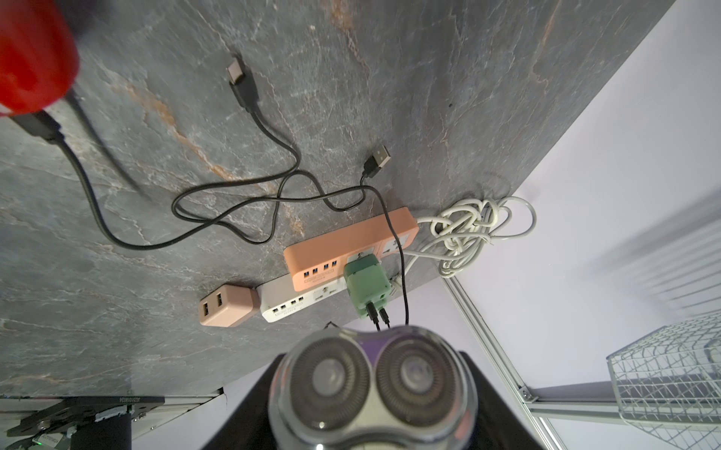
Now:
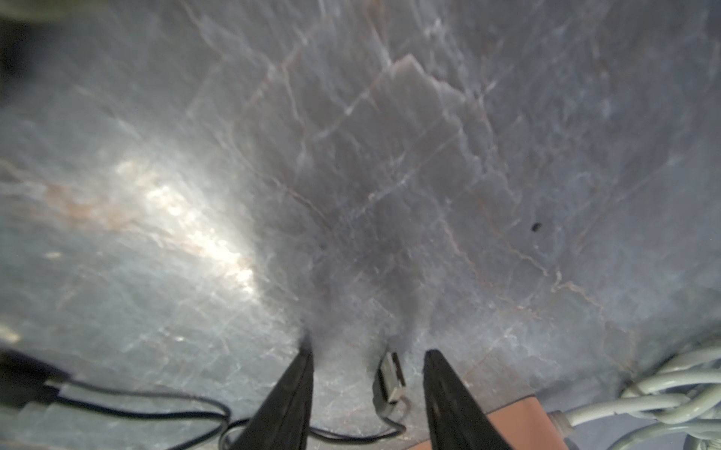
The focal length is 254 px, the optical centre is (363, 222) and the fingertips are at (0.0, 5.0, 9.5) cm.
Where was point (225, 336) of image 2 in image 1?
[333, 108]
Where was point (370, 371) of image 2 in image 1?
[365, 159]
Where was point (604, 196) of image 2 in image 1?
[471, 102]
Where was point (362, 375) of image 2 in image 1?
[361, 160]
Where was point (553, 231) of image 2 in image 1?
[453, 110]
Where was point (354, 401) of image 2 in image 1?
[349, 178]
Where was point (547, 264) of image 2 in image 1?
[445, 126]
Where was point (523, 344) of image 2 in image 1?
[419, 169]
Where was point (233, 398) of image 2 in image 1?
[307, 152]
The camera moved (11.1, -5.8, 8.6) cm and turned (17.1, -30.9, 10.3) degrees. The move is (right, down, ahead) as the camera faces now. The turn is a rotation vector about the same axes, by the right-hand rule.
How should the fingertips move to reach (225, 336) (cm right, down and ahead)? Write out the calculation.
Match in image 1: (333, 108)
Lens distortion: small
Without the rotation = (333, 108) rotated by (-17.1, 30.9, -10.3) degrees = (460, 182)
Parallax in x = 460 - 225 = 235 px
Pixels from centre = 460 - 363 = 97 px
Depth = (focal length * move right - pixels from centre * move ahead) / parallax = (254 * 11.1 - 97 * 8.6) / 235 = (2819.4 - 834.2) / 235 = 1985.2 / 235 = 8.4 cm
Right of the camera: about -4.6 cm
Down from the camera: about 3.6 cm
From the fingertips = (right, down, depth) - fingertips = (-4.6, 3.6, 8.4) - (0.0, 5.0, 9.5) = (-4.6, -1.4, -1.1) cm
If I closed now, would that point be between the fingertips? maybe
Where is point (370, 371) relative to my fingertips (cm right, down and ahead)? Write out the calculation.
Match in image 1: (365, 159)
Lens distortion: small, but non-square pixels can throw off triangulation
Depth by eye: about 11.0 cm
Right of the camera: about 0.3 cm
Down from the camera: about 6.1 cm
From the fingertips = (right, down, depth) - fingertips = (0.3, 6.1, 11.0) - (0.0, 5.0, 9.5) = (0.3, 1.1, 1.5) cm
If I closed now, would that point be between the fingertips? maybe
